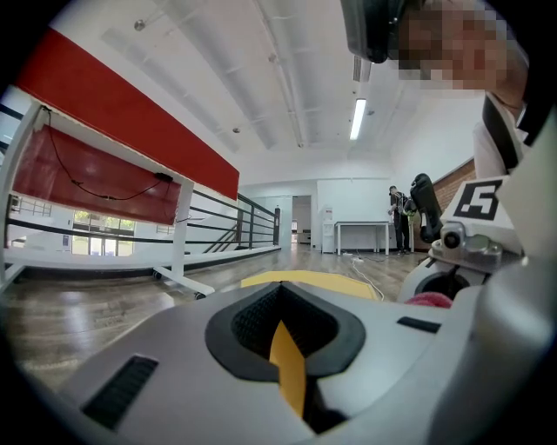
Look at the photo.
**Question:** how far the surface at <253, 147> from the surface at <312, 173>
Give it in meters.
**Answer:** 2.37

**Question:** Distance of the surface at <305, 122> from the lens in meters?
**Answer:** 3.25

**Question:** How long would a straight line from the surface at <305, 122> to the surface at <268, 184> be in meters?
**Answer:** 2.26

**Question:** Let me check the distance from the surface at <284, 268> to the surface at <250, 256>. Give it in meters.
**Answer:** 0.78

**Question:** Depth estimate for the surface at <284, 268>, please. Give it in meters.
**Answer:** 1.50

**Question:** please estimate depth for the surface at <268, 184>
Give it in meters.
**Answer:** 4.41

